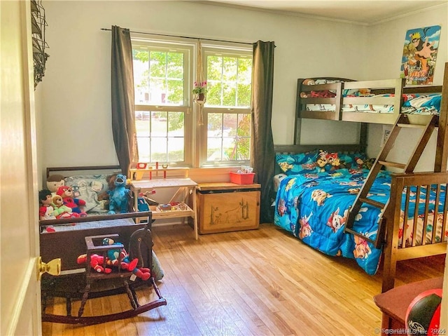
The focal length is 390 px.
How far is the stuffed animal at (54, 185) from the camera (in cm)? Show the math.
Opposite edges: (54, 174), (54, 194)
Real size ≈ 17.9 cm
Apparent size = 194 - 174 = 20 px
Distance from the camera = focal length * real size / apparent size = 390 * 17.9 / 20 = 349.0 cm
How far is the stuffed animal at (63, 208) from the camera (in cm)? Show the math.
Opposite edges: (53, 195), (74, 217)
Real size ≈ 24.2 cm
Apparent size = sqrt((74 - 53)^2 + (217 - 195)^2) = 30 px
Distance from the camera = focal length * real size / apparent size = 390 * 24.2 / 30 = 314.6 cm
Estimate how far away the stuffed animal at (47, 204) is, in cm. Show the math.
Opposite edges: (44, 189), (47, 219)
Real size ≈ 23.8 cm
Apparent size = sqrt((47 - 44)^2 + (219 - 189)^2) = 30 px
Distance from the camera = focal length * real size / apparent size = 390 * 23.8 / 30 = 309.4 cm
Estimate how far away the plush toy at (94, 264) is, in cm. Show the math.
Opposite edges: (77, 258), (111, 270)
Real size ≈ 22.8 cm
Apparent size = sqrt((111 - 77)^2 + (270 - 258)^2) = 36 px
Distance from the camera = focal length * real size / apparent size = 390 * 22.8 / 36 = 247.0 cm
